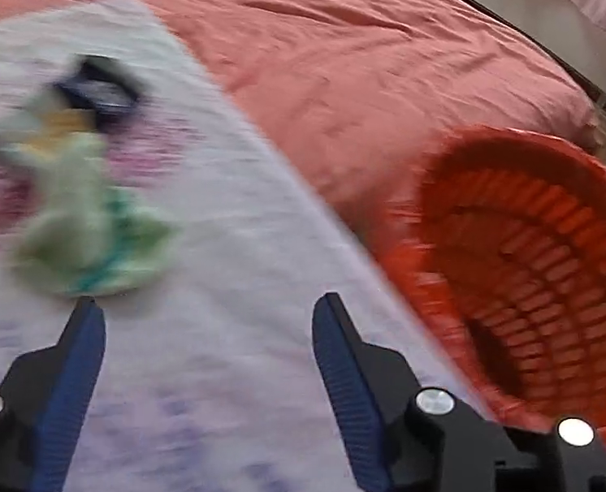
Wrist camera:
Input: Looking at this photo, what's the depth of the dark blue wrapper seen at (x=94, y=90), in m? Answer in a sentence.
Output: Along the camera's viewing axis, the dark blue wrapper seen at (x=94, y=90) is 0.265 meters out.
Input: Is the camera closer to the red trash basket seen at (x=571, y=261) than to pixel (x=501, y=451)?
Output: No.
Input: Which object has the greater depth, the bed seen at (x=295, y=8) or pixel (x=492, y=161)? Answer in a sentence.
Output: Given the bed seen at (x=295, y=8) and pixel (x=492, y=161), the farther one from the lens is the bed seen at (x=295, y=8).
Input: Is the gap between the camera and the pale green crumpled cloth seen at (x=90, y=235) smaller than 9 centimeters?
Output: No.
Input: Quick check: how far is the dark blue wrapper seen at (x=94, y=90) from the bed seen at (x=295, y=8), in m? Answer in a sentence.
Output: As the crow flies, the dark blue wrapper seen at (x=94, y=90) to the bed seen at (x=295, y=8) is 0.881 meters.
